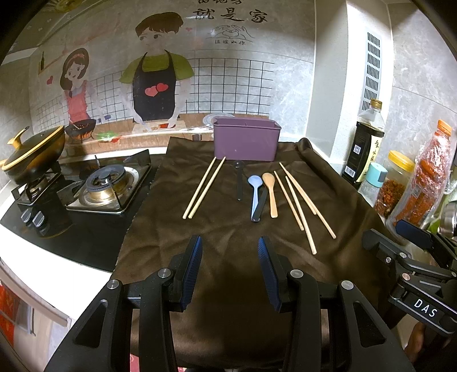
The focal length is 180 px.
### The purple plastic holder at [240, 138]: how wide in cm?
about 18 cm

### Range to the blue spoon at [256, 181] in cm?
about 39 cm

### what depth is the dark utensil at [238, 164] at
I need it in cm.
about 47 cm

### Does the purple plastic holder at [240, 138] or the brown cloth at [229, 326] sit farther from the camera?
the purple plastic holder

